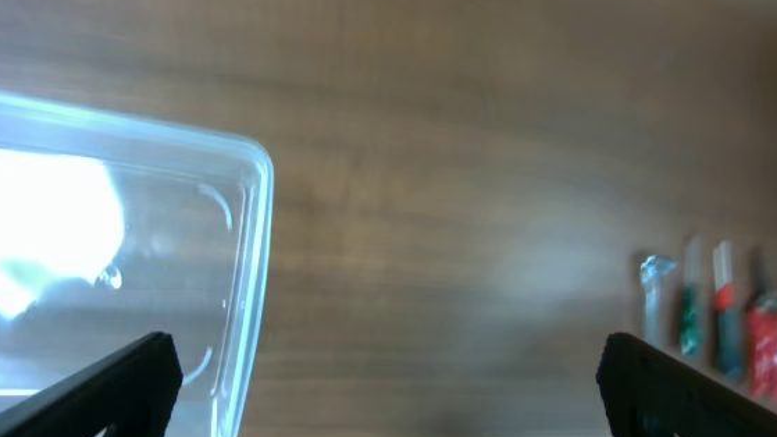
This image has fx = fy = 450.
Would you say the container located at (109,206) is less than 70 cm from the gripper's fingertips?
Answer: yes
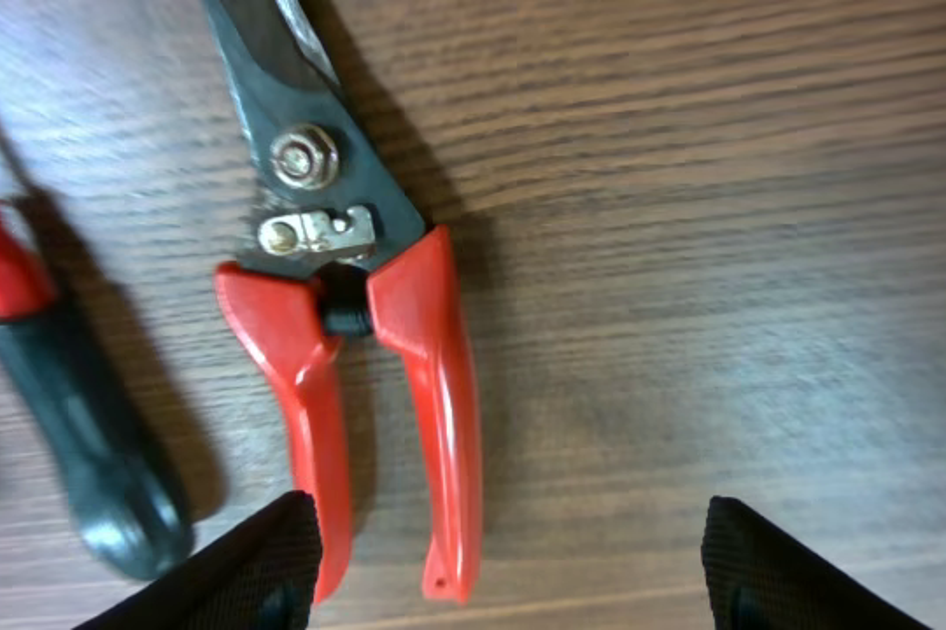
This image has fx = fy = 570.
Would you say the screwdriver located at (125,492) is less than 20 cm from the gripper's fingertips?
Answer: yes
